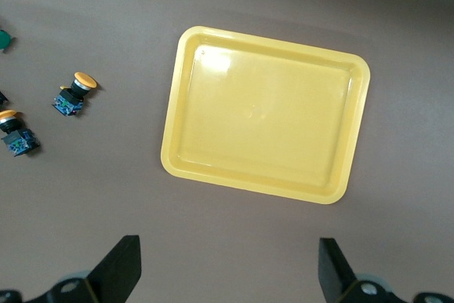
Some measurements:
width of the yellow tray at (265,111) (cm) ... 33.6
